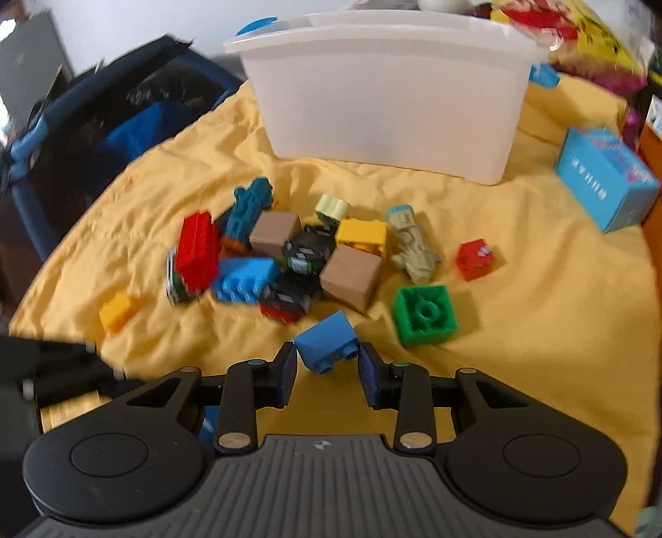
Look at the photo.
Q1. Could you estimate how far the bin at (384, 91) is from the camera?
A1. ~0.212 m.

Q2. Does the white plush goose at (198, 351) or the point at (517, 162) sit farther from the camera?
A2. White plush goose not found.

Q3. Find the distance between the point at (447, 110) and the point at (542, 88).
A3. ~0.223 m.

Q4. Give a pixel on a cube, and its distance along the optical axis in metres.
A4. (475, 258), 0.191 m

